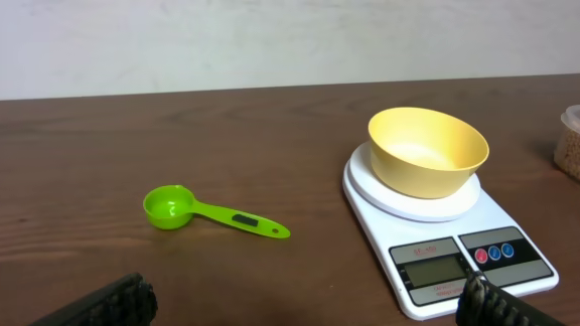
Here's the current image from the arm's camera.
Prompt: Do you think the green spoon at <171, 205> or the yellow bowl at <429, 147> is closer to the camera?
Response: The nearer one is the green spoon.

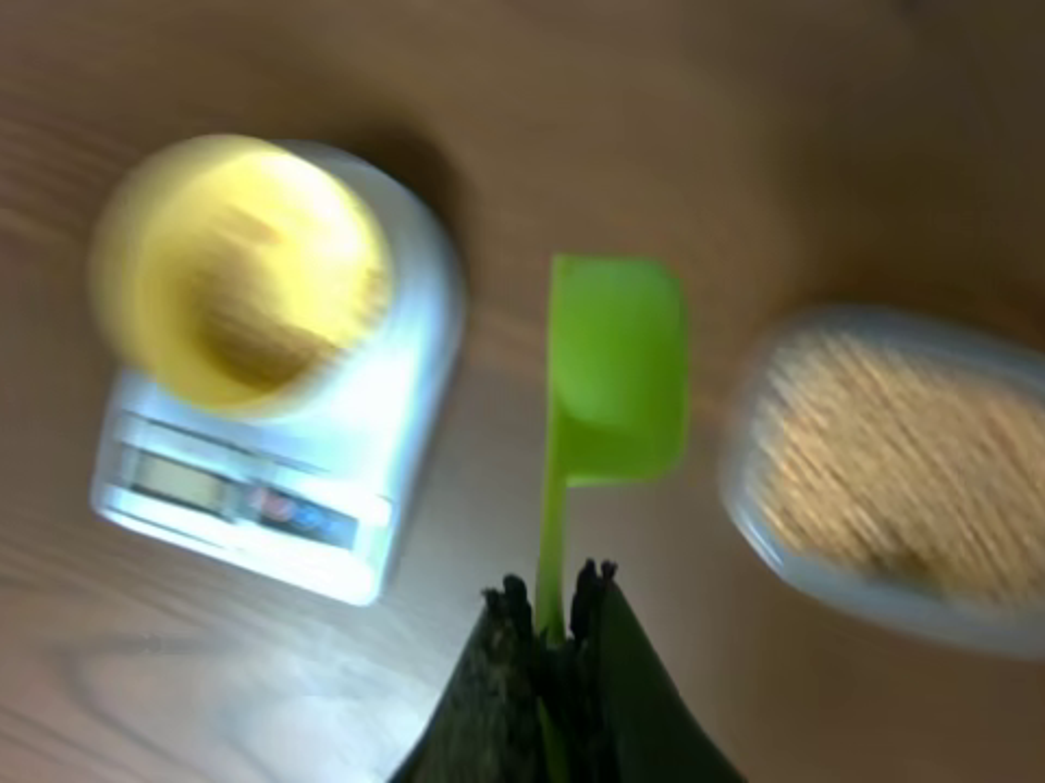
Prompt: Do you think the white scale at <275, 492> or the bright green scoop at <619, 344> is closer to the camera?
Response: The nearer one is the bright green scoop.

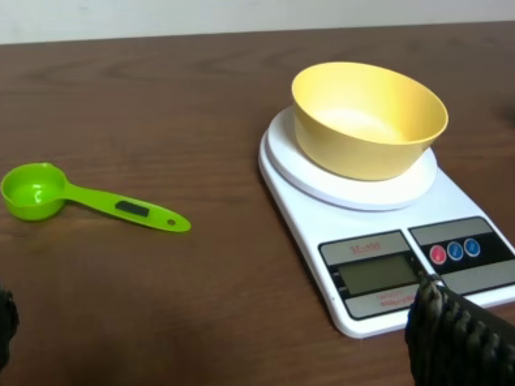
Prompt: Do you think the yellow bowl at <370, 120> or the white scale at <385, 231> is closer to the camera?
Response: The nearer one is the white scale.

